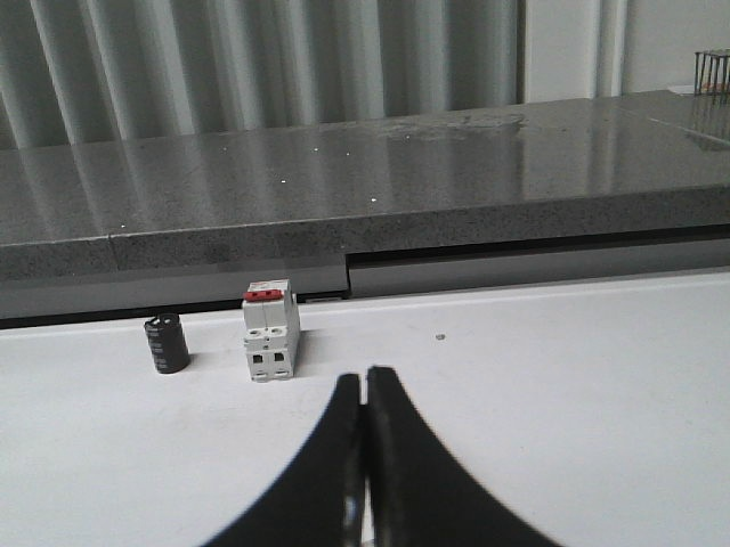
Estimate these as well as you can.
The distance from the camera to the black cylinder is 48 cm.
At its longest, the black cylinder measures roughly 5 cm.
